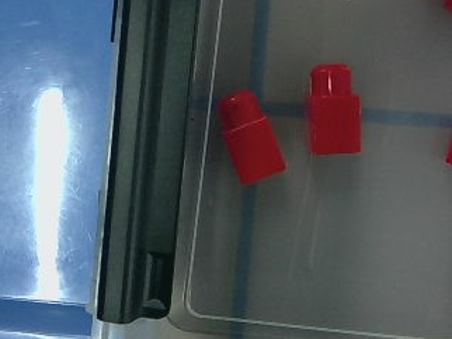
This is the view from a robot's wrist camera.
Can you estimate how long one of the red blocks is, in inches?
2.3
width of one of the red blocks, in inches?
1.2
